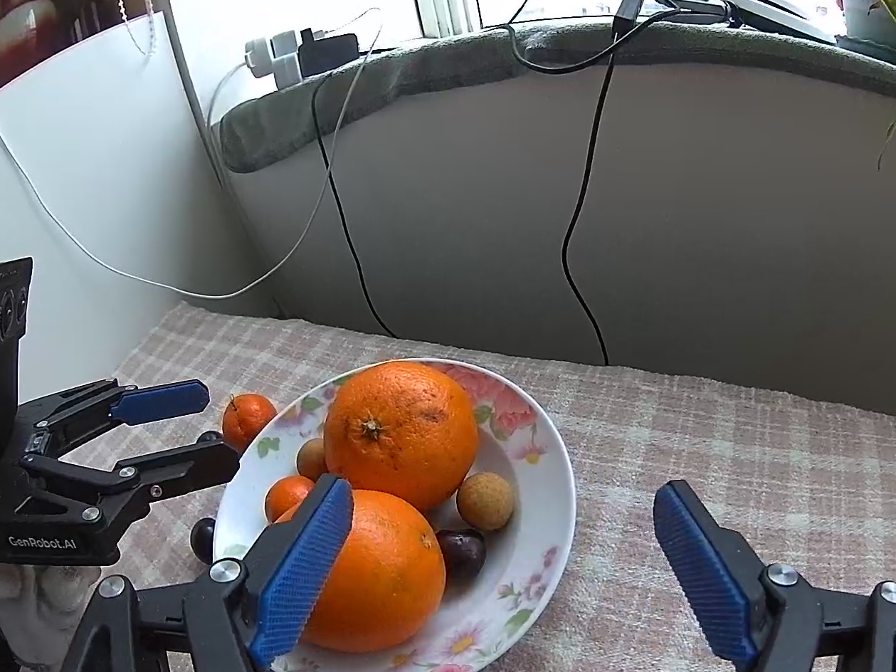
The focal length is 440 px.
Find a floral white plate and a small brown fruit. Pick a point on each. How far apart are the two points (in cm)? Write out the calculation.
Floral white plate: at (482, 618), depth ≈ 14.7 cm
Small brown fruit: at (486, 499), depth ≈ 18.2 cm
Gap in the image plane ≈ 3.9 cm
Depth gap = 18.2 − 14.7 = 3.5 cm
Straight-line distance = √(gap in the image plane² + depth gap²) = √(3.9² + 3.5²) = 5.2 cm
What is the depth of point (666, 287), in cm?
34.3
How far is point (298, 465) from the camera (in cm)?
20.7
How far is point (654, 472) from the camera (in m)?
0.207
